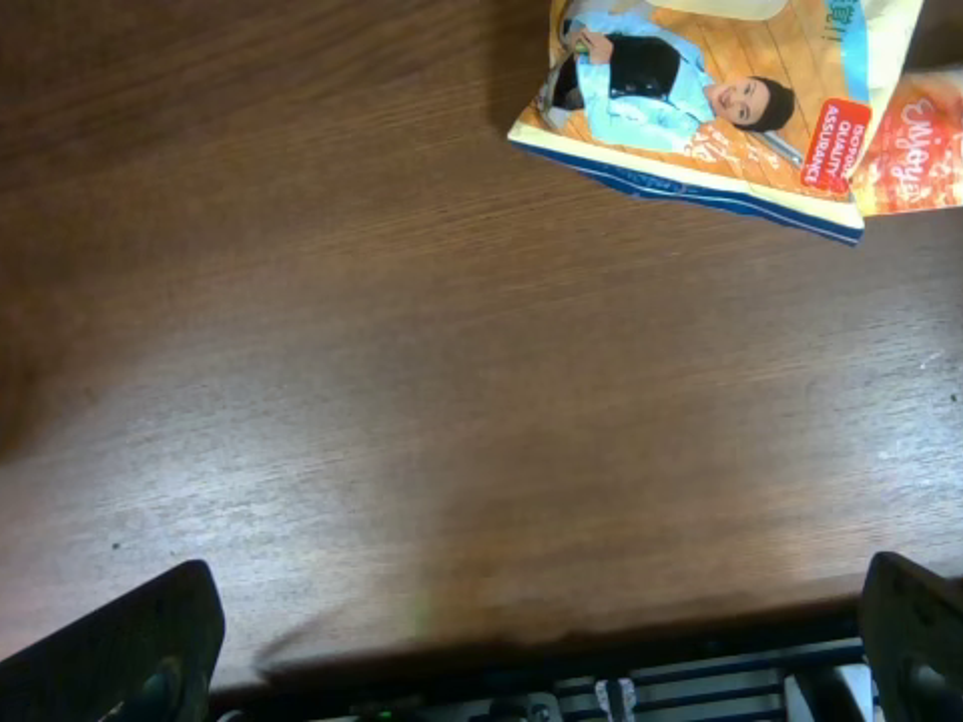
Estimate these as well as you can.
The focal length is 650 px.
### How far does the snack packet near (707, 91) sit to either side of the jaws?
5.4 centimetres to the right

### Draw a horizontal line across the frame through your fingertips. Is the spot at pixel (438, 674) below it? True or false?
True

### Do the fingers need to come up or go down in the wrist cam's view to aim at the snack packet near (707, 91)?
Up

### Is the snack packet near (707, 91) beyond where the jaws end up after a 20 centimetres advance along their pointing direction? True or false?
False

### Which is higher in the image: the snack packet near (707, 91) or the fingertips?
The snack packet near (707, 91)

